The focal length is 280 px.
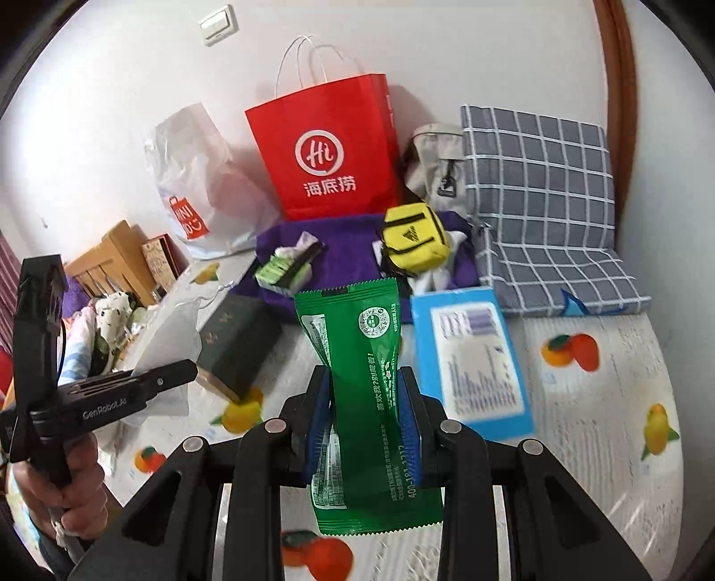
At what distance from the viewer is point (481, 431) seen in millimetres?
174

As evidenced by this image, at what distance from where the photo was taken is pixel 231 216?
0.457 metres

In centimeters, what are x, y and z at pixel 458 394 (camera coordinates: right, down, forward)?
(7.4, 7.1, 19.8)

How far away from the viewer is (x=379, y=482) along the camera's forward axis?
9.8cm

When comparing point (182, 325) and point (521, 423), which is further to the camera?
point (182, 325)

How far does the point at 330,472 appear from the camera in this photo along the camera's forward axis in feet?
0.327

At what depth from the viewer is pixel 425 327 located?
0.814 ft

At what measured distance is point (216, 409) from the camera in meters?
0.292

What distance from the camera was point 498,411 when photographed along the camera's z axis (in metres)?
0.180

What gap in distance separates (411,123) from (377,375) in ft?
1.667

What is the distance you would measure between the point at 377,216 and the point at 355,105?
7.62 inches

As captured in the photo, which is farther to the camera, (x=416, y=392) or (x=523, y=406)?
(x=523, y=406)

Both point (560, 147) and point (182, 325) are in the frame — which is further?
point (560, 147)

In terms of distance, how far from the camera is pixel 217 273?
1.648 ft

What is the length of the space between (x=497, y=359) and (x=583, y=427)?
134 mm

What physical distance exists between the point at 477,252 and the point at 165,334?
1.196 feet

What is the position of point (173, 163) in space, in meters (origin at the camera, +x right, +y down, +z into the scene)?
(-0.338, -0.250, 0.356)

